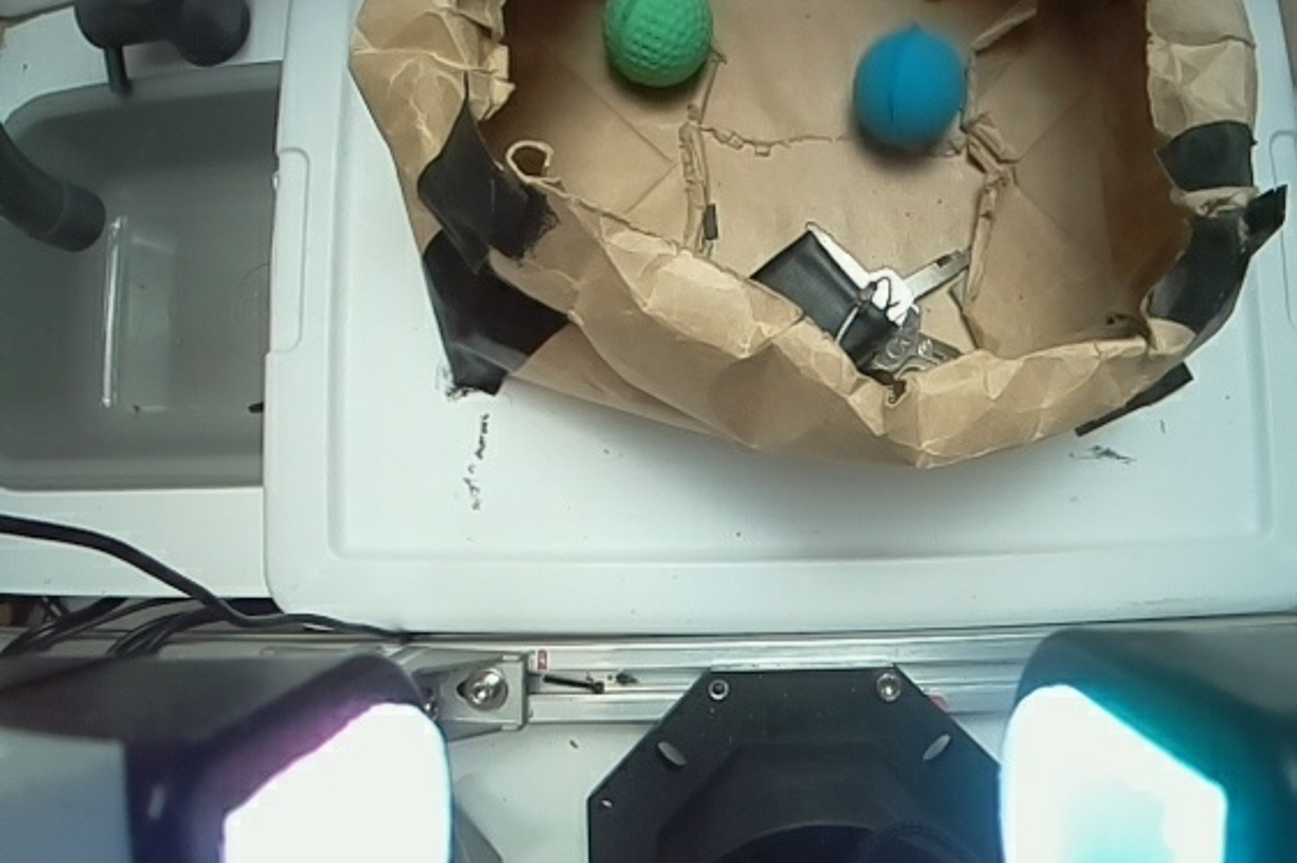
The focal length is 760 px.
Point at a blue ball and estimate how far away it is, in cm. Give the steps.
Pixel: (910, 74)
Opposite edges: (882, 142), (935, 35)
Size in the image = sqrt((935 - 882)^2 + (142 - 35)^2) = 119 px
True size ≈ 4.2 cm
Depth = focal length * true size / size in the image = 760 * 4.2 / 119 = 26.8 cm
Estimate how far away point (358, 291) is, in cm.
28.7
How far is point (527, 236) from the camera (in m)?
0.195
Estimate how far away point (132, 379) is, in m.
0.300
